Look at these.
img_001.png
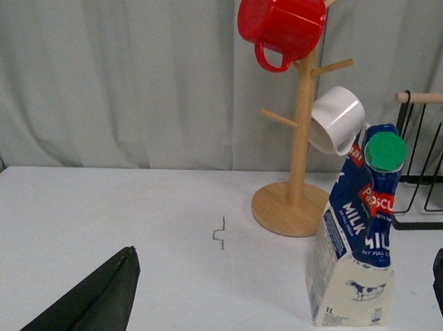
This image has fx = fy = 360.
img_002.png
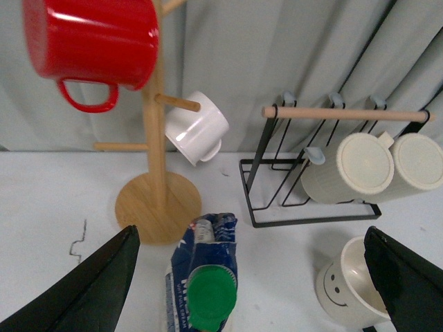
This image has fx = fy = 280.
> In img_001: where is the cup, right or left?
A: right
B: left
A
